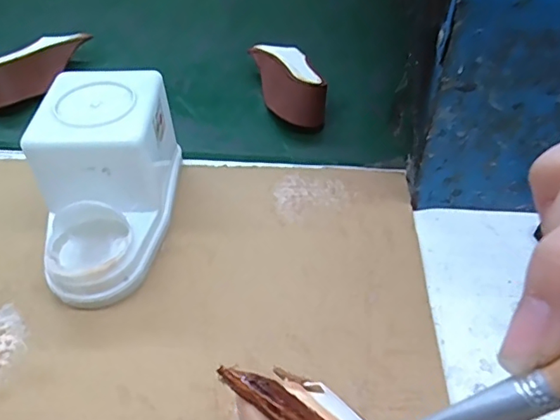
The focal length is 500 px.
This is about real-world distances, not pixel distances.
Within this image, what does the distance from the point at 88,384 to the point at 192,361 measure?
73 millimetres

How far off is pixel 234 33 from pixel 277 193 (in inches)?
15.49

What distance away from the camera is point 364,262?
42.6 centimetres

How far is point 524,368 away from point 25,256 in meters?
0.433

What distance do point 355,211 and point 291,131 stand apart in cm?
16.1

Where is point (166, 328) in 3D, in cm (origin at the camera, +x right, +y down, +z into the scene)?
(-8.7, 9.1, 38.4)

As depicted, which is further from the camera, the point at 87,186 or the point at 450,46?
the point at 87,186

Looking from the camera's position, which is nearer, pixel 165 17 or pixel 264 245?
pixel 264 245

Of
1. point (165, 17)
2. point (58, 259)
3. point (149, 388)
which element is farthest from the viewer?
point (165, 17)

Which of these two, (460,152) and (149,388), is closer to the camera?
(149,388)

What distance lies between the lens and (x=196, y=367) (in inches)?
14.12

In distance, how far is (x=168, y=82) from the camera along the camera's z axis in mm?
663

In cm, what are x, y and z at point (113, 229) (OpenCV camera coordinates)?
(-14.0, 1.7, 41.8)

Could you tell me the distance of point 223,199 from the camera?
0.479 m

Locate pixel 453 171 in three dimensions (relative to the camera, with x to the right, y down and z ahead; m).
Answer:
(0.154, -0.034, 0.442)

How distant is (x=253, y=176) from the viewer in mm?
502

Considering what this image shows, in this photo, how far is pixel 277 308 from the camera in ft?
1.293

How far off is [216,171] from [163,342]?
0.195 m

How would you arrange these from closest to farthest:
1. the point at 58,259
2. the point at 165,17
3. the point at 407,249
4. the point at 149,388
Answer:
the point at 149,388, the point at 58,259, the point at 407,249, the point at 165,17

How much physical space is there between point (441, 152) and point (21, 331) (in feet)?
1.205

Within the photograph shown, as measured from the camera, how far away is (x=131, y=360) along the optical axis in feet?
1.194

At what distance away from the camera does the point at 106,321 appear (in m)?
0.387

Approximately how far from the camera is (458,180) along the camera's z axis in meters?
0.449
